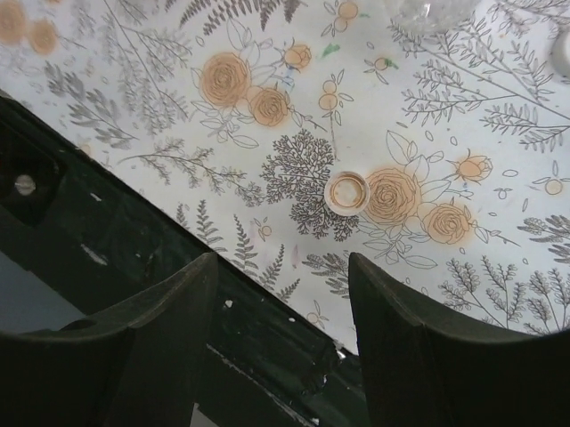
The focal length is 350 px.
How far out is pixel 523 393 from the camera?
0.045 meters

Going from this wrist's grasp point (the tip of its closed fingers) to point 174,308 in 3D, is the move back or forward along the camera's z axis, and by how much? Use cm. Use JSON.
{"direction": "back", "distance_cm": 5.5}

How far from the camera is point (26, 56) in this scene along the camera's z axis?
0.995 feet

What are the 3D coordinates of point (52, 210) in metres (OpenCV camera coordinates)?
(-0.210, -0.006, 0.314)

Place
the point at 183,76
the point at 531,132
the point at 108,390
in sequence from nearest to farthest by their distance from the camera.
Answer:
the point at 108,390, the point at 531,132, the point at 183,76

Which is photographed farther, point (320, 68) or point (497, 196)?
point (320, 68)

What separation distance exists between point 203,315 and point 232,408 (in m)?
0.201

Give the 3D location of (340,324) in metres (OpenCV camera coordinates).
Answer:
(0.040, 0.078, 0.254)

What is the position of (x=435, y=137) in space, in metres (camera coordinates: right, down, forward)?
(0.098, -0.052, 0.226)

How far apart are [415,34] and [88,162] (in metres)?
0.275

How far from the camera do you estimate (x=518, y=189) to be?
0.711 ft

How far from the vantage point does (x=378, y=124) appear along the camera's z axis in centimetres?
23.4

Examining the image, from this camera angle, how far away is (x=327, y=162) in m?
0.246

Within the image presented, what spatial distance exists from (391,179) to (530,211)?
87mm

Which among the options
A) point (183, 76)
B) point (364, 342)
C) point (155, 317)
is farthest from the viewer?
point (183, 76)

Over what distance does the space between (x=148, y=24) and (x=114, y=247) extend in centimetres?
18.4

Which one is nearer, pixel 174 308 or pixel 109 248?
pixel 174 308

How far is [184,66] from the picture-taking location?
0.266m

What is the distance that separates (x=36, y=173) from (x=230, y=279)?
7.93 inches

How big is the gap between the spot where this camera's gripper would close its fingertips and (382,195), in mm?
117

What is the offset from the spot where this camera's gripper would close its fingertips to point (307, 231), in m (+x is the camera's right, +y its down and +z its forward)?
(0.018, -0.009, 0.105)

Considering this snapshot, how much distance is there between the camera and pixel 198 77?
264 millimetres

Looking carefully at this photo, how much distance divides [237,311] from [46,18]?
295 mm

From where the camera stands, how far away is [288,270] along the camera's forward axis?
0.260 metres

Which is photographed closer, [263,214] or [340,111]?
[340,111]

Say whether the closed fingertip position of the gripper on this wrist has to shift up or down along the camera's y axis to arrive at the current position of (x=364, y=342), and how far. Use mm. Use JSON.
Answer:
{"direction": "down", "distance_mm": 23}

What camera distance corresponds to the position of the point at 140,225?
0.959ft
